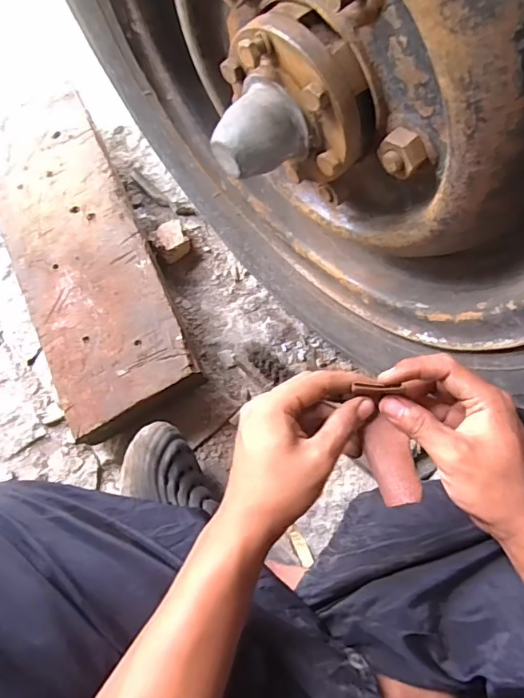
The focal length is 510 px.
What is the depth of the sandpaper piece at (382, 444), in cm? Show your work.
Endpoints: (374, 383), (399, 506)
Real size ~ 9.1 cm
Apparent size = sqrt((399 - 374)**2 + (506 - 383)**2) = 126 px
Distance = focal length * real size / apparent size = 510 * 9.1 / 126 = 36.8 cm
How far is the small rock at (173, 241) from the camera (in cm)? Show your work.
Endpoints: (161, 224), (181, 259)
Real size ~ 5.5 cm
Apparent size = sqrt((181 - 161)**2 + (259 - 224)**2) = 40 px
Distance = focal length * real size / apparent size = 510 * 5.5 / 40 = 70.1 cm
